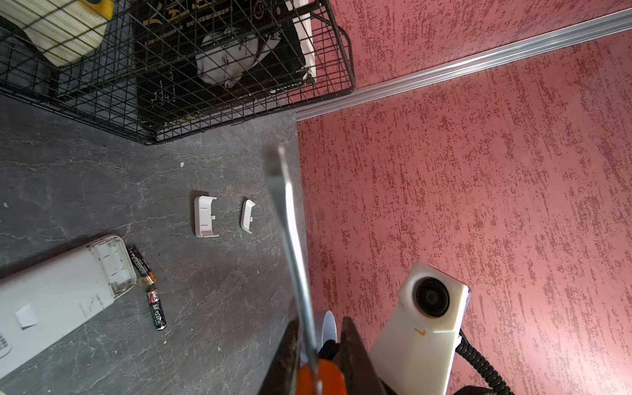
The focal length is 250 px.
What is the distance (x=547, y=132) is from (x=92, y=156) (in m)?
0.916

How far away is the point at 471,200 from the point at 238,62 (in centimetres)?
67.4

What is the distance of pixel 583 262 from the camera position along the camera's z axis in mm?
588

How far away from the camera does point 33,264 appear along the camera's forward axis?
0.643ft

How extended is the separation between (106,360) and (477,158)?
32.12 inches

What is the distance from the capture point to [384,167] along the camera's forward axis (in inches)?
29.95

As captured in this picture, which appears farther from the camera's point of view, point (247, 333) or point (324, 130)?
point (324, 130)

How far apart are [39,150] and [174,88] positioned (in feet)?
0.410

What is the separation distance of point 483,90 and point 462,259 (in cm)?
44.9

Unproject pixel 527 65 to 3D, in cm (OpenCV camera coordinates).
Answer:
(58.1, -33.9, 66.8)

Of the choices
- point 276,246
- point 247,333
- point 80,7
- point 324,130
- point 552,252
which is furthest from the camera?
point 324,130

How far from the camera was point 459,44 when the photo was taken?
63.6cm

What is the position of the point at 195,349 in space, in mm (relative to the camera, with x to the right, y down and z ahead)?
(-152, 180, 327)

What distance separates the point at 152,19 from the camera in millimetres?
288

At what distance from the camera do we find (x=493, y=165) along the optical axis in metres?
0.669

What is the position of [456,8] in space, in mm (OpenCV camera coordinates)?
(305, -383, 524)

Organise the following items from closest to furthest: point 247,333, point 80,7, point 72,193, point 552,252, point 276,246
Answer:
point 80,7 → point 72,193 → point 247,333 → point 276,246 → point 552,252

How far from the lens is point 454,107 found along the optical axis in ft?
2.347

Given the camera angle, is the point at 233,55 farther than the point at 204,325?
No

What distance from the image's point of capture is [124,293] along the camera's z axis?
0.255m

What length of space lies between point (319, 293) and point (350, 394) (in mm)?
739

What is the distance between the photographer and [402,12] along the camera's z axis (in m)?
0.517

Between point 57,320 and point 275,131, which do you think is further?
point 275,131
